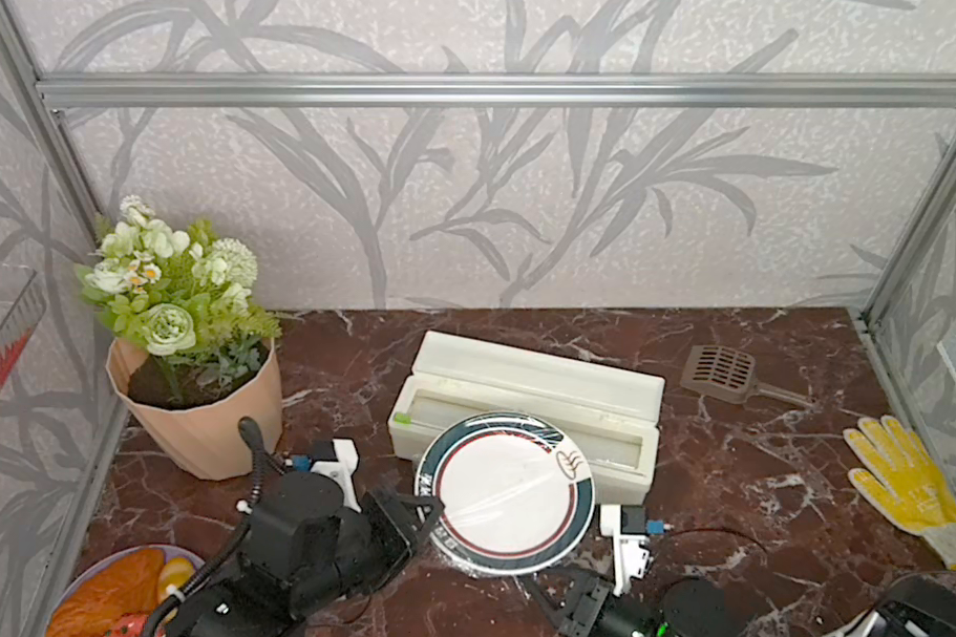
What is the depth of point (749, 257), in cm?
120.4
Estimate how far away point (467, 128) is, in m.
1.03
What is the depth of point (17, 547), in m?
0.95
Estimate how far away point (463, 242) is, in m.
1.18
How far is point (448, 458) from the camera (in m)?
0.81
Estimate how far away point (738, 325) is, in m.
1.23
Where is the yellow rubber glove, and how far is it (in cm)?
(896, 491), 101.6 cm
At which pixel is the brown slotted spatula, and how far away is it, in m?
(723, 372), 1.127 m
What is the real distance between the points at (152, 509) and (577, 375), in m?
0.59
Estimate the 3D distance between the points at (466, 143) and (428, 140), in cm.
5.1
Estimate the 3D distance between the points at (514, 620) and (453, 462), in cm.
23.4
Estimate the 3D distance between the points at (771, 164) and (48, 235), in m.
0.99
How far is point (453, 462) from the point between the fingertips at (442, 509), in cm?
5.6
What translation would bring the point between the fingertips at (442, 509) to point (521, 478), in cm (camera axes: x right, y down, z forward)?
8.0, -2.9, 2.0
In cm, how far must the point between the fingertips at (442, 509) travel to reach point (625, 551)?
18.8
